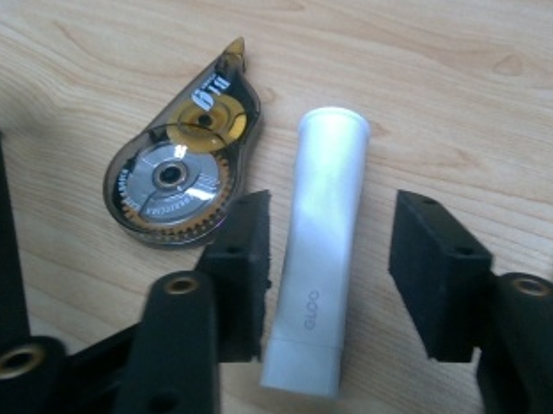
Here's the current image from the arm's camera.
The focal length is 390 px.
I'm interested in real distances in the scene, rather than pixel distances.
### What's the straight distance from point <295, 328> over to point <305, 177>?
About 4.0 centimetres

### What's the straight distance from point <488, 64> over to point <530, 13>?
About 4.6 centimetres

### What's the straight distance from point <500, 133> over to point <264, 82>?
About 10.2 centimetres

### Which lies at a shorter distance from the camera: point <530, 13> or point <295, 328>?
Point <295, 328>

### Tell me how far into the scene point <264, 82> sits, measured from the camera.
About 17.6 centimetres

### Give the depth of point <305, 177> relative to the camera.
About 10.7 centimetres

### Camera distance of point <396, 351>?
About 11.4 centimetres

### Work out how far point <488, 64> is from the camera's viewpoint.
About 16.9 centimetres

